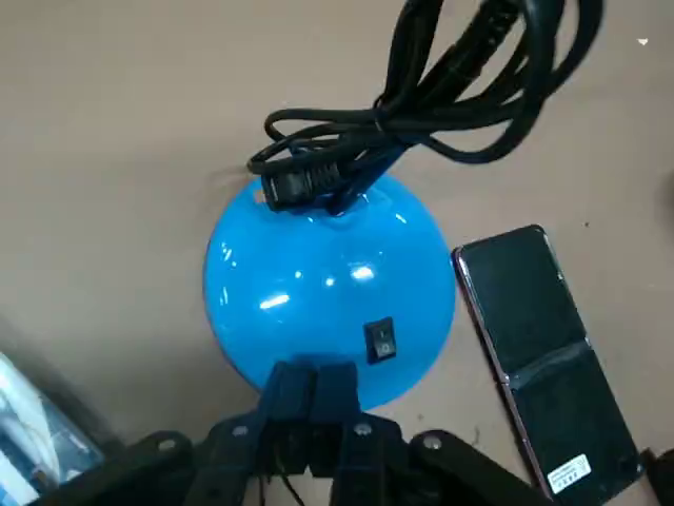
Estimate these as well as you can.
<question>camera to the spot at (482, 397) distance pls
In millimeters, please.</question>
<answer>238 mm</answer>
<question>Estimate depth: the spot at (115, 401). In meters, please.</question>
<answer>0.180 m</answer>
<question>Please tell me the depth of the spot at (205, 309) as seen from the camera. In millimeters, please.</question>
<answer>201 mm</answer>
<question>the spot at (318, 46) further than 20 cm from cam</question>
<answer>Yes</answer>
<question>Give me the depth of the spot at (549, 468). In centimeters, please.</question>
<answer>23.1 cm</answer>
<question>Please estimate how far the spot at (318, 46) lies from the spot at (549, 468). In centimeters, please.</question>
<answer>29.0 cm</answer>
